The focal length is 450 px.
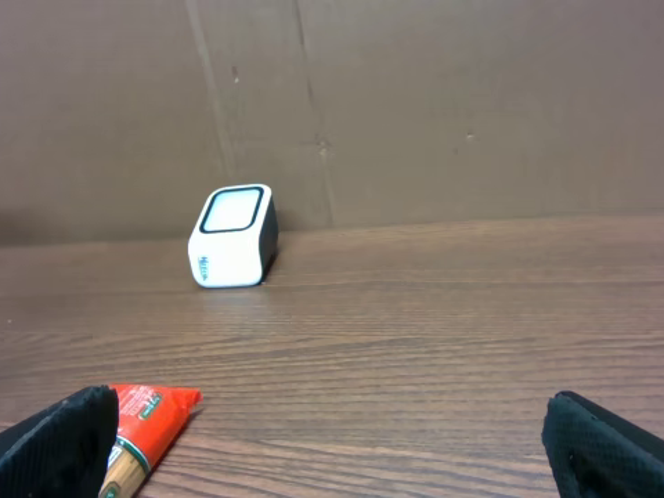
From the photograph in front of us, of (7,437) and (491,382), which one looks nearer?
(7,437)

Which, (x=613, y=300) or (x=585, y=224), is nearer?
(x=613, y=300)

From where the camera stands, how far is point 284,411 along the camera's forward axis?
346 millimetres

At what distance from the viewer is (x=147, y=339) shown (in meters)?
0.466

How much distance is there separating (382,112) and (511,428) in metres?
0.401

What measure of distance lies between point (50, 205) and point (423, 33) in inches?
26.31

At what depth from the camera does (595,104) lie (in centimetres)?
50.9

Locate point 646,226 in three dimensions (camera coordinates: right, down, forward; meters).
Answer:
(0.368, -0.027, 0.519)

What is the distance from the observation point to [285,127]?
1.989 feet

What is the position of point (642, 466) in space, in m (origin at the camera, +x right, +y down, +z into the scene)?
(0.046, 0.032, 0.066)

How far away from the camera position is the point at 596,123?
517mm

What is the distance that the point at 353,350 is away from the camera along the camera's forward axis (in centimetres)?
39.9

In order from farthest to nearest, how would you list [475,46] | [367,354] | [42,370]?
1. [475,46]
2. [42,370]
3. [367,354]

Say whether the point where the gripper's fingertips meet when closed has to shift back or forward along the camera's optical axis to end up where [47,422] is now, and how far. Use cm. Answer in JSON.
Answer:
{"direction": "back", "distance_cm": 2.0}

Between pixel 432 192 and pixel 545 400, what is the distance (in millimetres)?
337

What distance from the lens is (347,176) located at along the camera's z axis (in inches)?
24.27

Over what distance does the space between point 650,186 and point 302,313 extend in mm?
442

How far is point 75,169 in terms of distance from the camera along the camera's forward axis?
72.4 cm

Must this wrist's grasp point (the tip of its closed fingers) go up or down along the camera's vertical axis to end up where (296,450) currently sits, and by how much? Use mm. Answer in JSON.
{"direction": "down", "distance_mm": 106}

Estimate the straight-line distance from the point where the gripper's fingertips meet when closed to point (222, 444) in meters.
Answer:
0.268

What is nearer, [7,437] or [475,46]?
[7,437]

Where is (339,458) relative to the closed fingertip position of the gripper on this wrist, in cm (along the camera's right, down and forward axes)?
(0.5, 10.6, 20.6)

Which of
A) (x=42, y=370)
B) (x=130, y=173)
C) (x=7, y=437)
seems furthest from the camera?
(x=130, y=173)

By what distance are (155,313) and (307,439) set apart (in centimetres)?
27.3

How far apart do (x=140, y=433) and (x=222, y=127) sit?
0.437m

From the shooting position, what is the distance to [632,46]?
476mm

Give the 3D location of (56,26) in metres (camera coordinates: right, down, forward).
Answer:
(-0.387, -0.312, 0.623)
